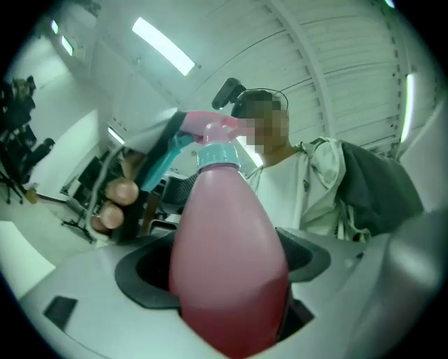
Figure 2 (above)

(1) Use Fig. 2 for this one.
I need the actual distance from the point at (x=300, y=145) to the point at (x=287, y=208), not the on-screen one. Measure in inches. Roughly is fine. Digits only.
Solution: 8
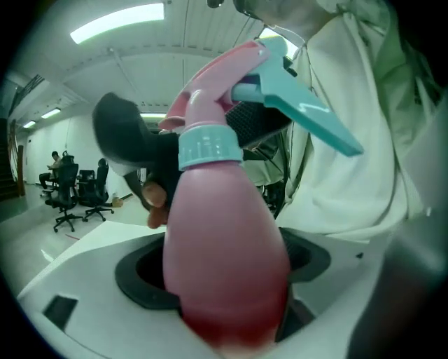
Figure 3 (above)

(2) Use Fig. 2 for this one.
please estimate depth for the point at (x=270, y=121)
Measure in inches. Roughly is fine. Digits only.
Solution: 10
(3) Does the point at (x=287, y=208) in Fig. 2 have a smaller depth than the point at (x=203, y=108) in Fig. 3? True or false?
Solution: False
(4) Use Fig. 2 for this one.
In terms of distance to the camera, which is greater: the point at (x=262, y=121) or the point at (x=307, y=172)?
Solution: point at (x=262, y=121)
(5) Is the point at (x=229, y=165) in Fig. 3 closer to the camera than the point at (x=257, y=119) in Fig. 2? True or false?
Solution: True
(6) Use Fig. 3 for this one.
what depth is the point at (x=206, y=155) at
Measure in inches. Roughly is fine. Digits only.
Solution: 2
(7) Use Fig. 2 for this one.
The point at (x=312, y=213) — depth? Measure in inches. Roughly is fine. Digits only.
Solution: 7
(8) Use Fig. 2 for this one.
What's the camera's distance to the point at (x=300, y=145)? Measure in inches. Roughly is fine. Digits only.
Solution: 11
